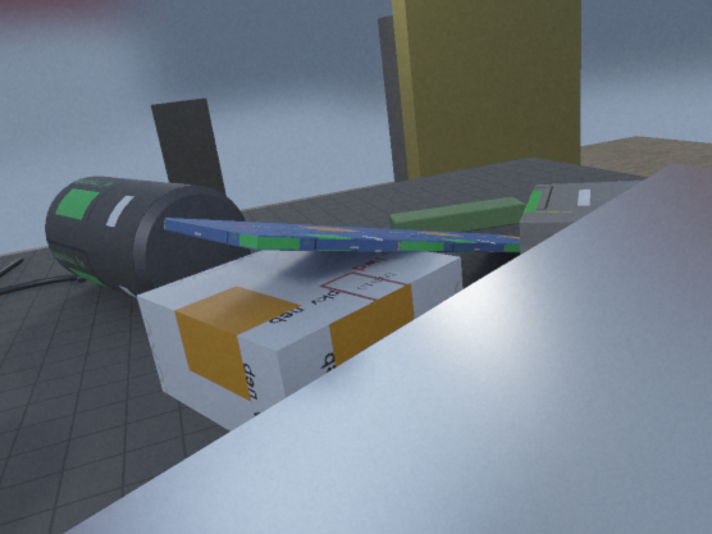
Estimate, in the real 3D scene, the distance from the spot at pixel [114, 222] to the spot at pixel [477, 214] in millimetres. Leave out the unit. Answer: 220
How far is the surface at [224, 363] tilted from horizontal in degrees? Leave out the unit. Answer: 90
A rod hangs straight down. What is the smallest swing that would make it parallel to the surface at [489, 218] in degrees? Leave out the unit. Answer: 0
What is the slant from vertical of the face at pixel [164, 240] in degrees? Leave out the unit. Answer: 0
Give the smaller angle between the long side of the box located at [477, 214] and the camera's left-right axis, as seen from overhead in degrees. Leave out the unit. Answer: 6
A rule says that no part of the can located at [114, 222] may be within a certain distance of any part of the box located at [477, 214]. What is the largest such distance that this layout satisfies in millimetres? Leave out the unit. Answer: 103
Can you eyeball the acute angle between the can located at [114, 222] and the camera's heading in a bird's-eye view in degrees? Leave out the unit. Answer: 43
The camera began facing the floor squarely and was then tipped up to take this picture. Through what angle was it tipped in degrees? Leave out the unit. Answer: 71
